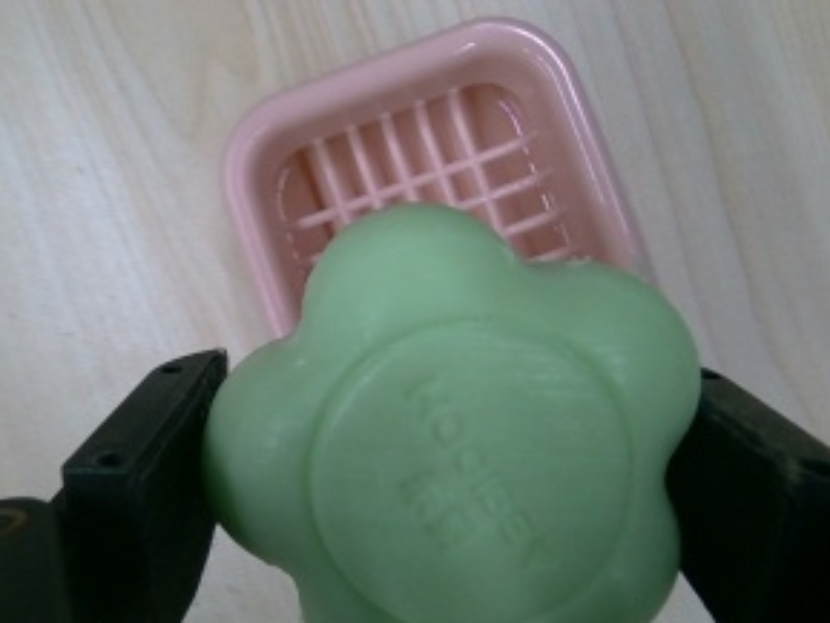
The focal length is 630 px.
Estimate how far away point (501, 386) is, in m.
0.069
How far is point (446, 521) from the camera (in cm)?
7.1
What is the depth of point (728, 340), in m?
0.173
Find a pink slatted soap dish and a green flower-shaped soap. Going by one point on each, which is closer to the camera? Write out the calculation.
Pink slatted soap dish: pixel (435, 159), depth ≈ 16.1 cm
Green flower-shaped soap: pixel (458, 455), depth ≈ 7.0 cm
Compare the depths: 7.0 < 16.1
Closer to the camera: green flower-shaped soap
